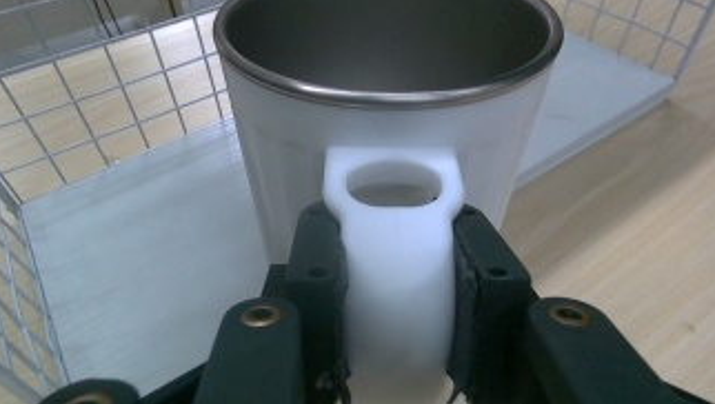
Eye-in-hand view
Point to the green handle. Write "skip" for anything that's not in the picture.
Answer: skip
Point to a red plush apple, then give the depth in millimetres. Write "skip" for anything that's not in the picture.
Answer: skip
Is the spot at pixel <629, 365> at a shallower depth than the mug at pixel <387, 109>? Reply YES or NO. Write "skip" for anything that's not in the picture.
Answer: YES
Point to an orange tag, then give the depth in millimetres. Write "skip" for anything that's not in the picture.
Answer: skip
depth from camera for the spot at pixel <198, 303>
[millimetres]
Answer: Roughly 216 millimetres
